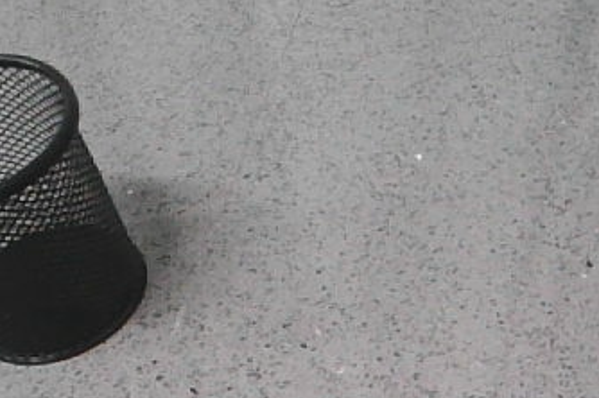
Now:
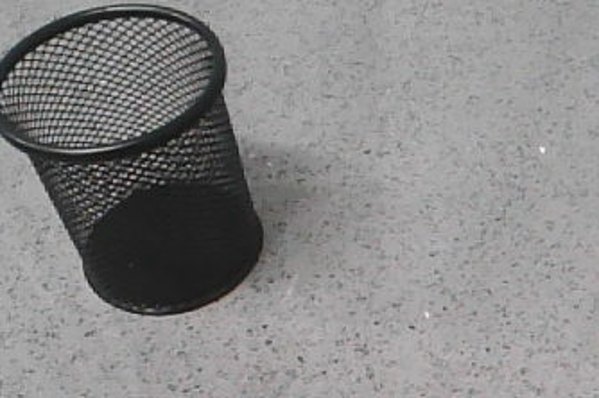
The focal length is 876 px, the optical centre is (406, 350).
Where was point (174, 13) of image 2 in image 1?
[21, 59]
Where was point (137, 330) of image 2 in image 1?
[23, 381]
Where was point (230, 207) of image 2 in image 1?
[104, 246]
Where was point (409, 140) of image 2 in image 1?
[288, 160]
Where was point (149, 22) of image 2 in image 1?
out of view
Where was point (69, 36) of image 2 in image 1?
out of view
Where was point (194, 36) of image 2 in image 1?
[45, 81]
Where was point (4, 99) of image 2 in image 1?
out of view
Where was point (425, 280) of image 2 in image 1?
[313, 297]
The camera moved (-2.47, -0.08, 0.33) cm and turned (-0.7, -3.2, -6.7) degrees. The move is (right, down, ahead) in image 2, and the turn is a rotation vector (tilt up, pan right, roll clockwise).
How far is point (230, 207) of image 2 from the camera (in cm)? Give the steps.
Same point in image 1: (104, 246)
Lens distortion: small
With the camera's turn undone = (104, 246) rotated by (0.7, 3.2, 6.7) degrees = (172, 206)
Shift in x = 172 − 230 = -58 px
Pixels from centre = 172 − 406 = -234 px
Depth = (focal length × move right − pixels from centre × move ahead) ÷ shift = (876 × (-2.47) − (-234) × 0.33) ÷ (-58) = (-2163.72 − (-77.22)) ÷ (-58) = -2086.5 ÷ (-58) = 36.0 cm
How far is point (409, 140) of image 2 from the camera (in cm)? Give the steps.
Same point in image 1: (288, 160)
Lens distortion: small
With the camera's turn undone = (288, 160) rotated by (0.7, 3.2, 6.7) degrees = (361, 140)
Shift in x = 361 − 409 = -48 px
Pixels from centre = 361 − 406 = -45 px
Depth = (focal length × move right − pixels from centre × move ahead) ÷ shift = (876 × (-2.47) − (-45) × 0.33) ÷ (-48) = (-2163.72 − (-14.85)) ÷ (-48) = -2148.87 ÷ (-48) = 44.8 cm
